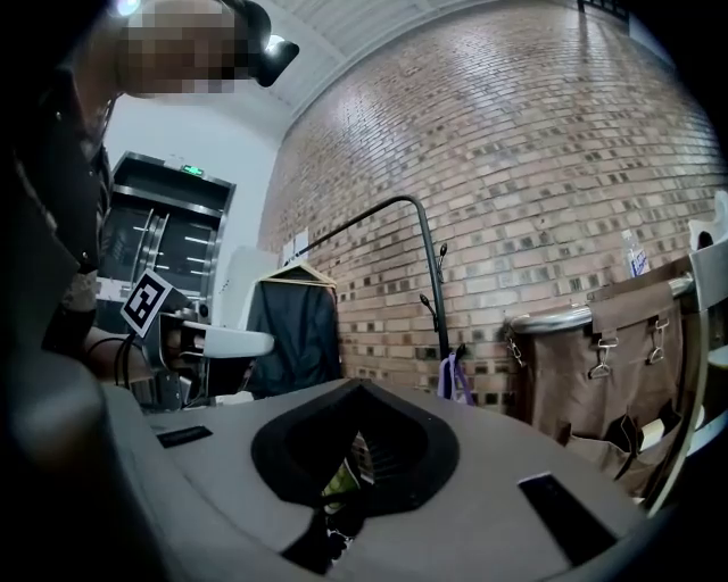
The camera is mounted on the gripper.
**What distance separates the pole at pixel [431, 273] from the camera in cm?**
approx. 48.3cm

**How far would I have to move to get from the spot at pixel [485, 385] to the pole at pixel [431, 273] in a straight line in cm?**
approx. 48.2cm

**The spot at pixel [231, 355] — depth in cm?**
approx. 15.2cm

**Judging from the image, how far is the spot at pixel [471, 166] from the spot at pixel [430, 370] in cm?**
approx. 94.4cm

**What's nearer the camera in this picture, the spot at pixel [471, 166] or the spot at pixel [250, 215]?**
the spot at pixel [471, 166]

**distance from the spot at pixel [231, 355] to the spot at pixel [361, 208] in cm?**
approx. 107.4cm

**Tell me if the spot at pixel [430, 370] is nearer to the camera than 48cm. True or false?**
false

